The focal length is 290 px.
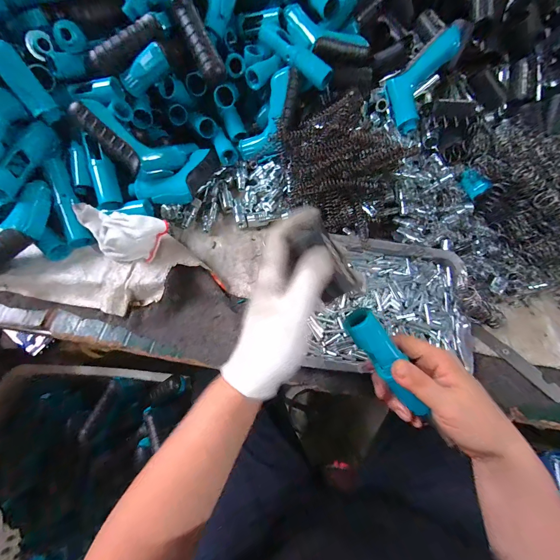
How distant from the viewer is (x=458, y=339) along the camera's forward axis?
0.376 m

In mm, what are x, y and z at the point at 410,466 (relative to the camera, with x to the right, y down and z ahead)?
(219, 312, 486)

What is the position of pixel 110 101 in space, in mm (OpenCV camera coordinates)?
(-227, -239, 387)

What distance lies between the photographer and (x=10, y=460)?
52.8 centimetres

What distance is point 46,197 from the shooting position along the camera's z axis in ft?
1.210

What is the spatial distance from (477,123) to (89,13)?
56.2 cm

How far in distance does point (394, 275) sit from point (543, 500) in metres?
0.259

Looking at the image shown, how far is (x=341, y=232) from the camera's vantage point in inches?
16.50

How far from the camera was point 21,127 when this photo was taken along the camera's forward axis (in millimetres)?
366

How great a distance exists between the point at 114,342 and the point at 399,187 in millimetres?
463

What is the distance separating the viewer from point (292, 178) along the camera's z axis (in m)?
0.454

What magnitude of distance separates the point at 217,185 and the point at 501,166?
41.2 cm

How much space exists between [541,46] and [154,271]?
0.696m

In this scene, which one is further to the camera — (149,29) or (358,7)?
(358,7)

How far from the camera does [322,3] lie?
0.426m

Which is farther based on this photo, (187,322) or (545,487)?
(187,322)

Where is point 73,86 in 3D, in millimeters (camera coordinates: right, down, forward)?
(-285, -267, 401)

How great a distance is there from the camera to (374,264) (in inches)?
16.01

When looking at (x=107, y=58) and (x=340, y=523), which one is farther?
(x=340, y=523)

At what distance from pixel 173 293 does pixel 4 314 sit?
9.09 inches

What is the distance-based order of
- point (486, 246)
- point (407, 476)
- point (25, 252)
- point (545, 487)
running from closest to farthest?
point (545, 487)
point (25, 252)
point (486, 246)
point (407, 476)

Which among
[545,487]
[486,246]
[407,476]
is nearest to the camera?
[545,487]

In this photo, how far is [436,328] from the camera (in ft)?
1.255
